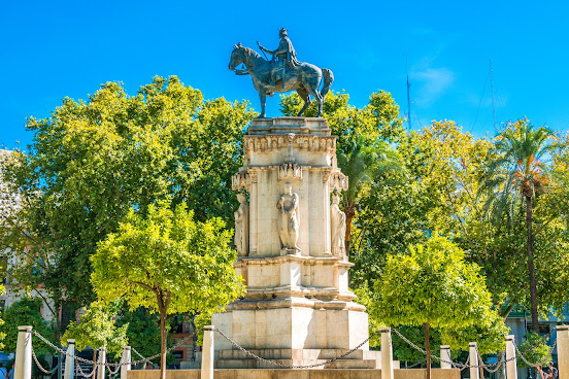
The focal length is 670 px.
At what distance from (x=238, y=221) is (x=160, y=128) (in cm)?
1917

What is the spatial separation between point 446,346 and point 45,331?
79.2 ft

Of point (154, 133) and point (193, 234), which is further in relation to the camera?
point (154, 133)

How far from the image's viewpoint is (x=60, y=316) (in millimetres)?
43515

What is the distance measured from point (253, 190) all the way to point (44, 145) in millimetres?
21687

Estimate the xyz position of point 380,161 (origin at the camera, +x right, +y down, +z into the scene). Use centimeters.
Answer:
(473, -139, 3286)

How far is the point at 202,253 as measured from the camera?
14.1 meters

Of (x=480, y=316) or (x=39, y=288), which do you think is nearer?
(x=480, y=316)

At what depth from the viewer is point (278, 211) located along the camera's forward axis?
18651 millimetres

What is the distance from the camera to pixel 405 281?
47.0ft

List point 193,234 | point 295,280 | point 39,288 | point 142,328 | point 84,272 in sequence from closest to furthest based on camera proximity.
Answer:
point 193,234
point 295,280
point 84,272
point 142,328
point 39,288

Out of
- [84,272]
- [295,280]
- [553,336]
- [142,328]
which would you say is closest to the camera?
[295,280]

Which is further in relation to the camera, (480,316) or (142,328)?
(142,328)

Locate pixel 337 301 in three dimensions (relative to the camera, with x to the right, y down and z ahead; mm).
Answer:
(1455, 3065, 18312)

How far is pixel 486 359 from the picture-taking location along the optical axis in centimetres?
4865

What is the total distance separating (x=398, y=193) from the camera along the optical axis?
116 feet

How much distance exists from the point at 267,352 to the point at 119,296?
489cm

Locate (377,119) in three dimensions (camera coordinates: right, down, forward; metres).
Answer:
(5.25, -3.92, 37.77)

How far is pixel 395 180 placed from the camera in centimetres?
3542

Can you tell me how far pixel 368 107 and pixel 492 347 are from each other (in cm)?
1464

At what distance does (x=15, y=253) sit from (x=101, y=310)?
11.2 m

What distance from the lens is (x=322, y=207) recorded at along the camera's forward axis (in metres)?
19.2

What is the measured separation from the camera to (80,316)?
30.5 m
